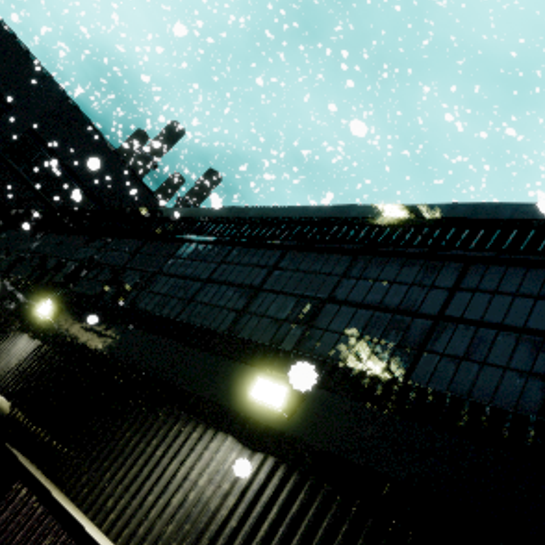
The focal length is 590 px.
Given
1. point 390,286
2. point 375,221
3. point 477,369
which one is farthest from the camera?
point 375,221

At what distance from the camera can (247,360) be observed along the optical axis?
20.7 feet

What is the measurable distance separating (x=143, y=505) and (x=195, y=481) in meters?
0.59

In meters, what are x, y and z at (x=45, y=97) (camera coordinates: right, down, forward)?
(-10.42, -8.13, 26.73)

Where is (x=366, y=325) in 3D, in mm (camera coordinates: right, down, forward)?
(930, 491, 5928)

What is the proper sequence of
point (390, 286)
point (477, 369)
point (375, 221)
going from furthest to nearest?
point (375, 221)
point (390, 286)
point (477, 369)

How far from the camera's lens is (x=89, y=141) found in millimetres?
28456

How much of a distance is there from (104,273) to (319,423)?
671 centimetres

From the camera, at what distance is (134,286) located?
31.9 ft

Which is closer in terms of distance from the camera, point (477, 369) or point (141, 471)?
point (477, 369)

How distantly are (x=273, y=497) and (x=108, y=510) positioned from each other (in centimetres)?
197

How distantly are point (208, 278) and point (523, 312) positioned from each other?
462 centimetres

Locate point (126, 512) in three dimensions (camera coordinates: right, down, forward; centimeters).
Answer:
(-135, 219, 588)

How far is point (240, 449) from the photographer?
557 centimetres

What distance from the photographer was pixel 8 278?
13513 mm

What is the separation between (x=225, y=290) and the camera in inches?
314

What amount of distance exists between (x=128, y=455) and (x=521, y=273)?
4.31 metres

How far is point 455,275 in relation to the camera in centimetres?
567

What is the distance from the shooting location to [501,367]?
470 cm

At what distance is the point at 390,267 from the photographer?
6310 mm

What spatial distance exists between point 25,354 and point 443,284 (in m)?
7.14

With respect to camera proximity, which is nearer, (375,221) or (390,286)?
(390,286)
